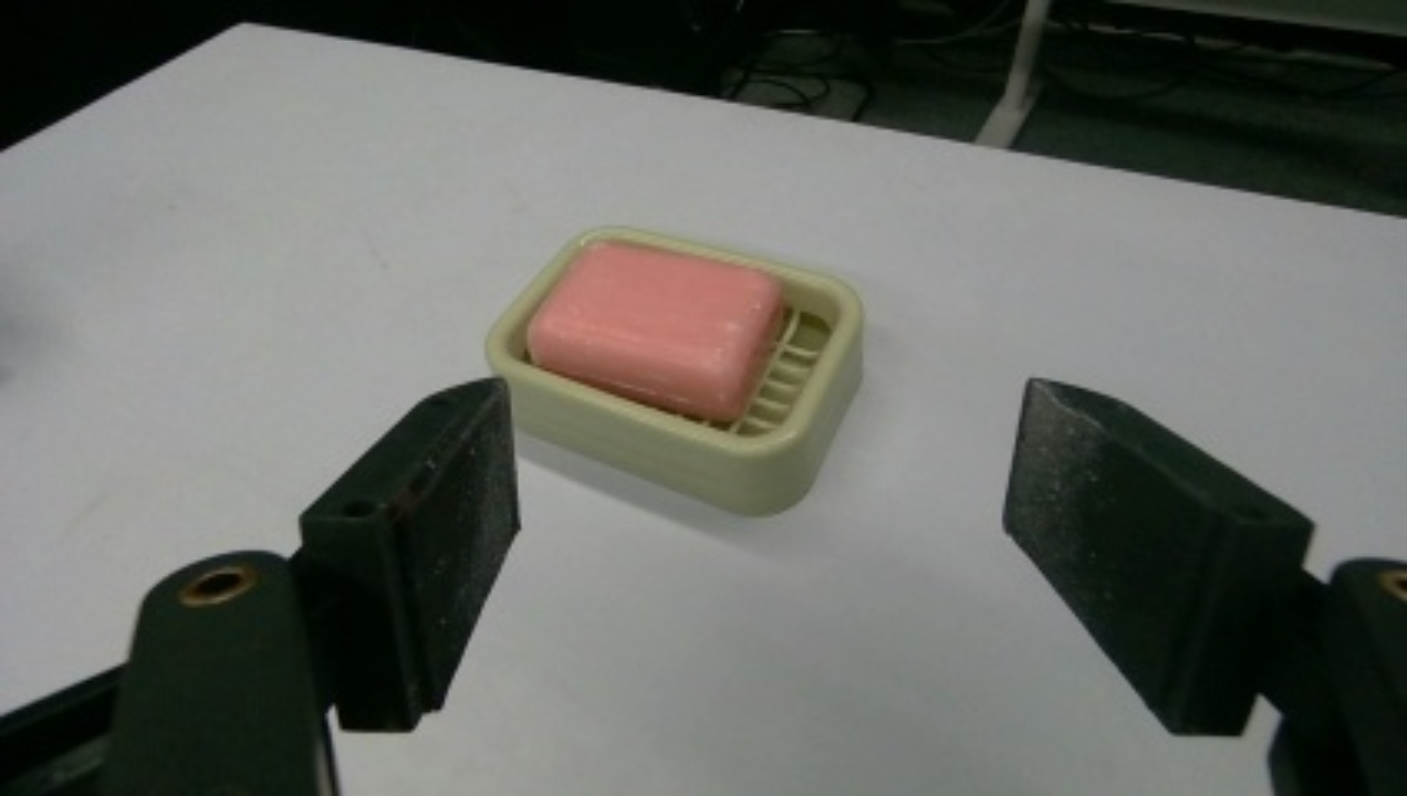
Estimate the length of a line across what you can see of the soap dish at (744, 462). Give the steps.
Real size: about 12.5 cm
Opposite edges: (522, 295), (841, 417)
Size in pixels = sqrt((841 - 522)^2 + (417 - 295)^2) = 342 px
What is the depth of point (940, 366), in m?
0.269
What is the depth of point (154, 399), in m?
0.303
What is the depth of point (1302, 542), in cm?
6.6
